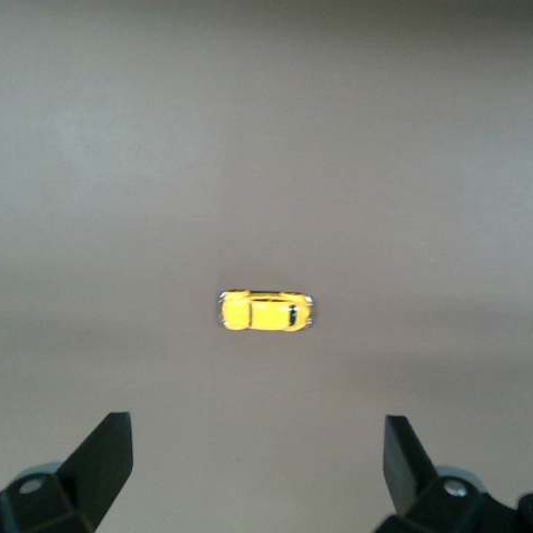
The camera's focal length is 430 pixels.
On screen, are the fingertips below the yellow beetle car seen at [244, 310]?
yes
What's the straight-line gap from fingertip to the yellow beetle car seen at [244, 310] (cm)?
34.3 centimetres
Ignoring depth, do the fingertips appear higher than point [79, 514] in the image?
yes
